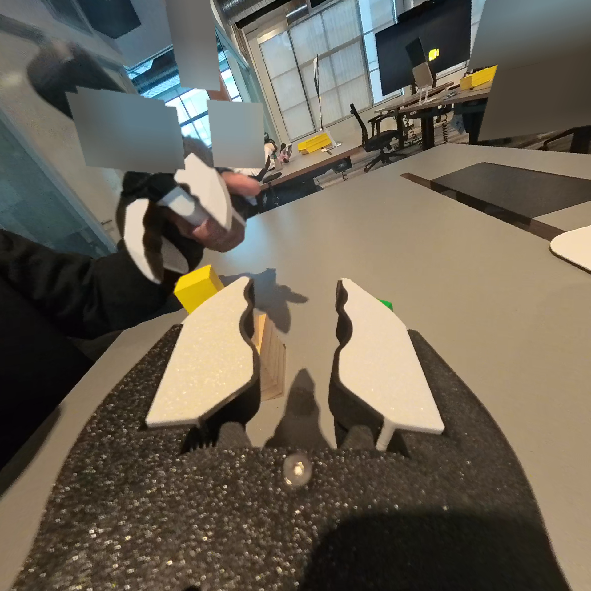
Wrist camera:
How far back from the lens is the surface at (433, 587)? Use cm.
3.6 centimeters
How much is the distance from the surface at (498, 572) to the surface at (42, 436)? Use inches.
16.0 inches
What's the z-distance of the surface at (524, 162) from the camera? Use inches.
15.9 inches
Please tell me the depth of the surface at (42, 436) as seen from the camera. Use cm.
27.3 centimeters
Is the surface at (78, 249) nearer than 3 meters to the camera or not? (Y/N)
Y
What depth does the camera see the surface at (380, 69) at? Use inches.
187.8 inches
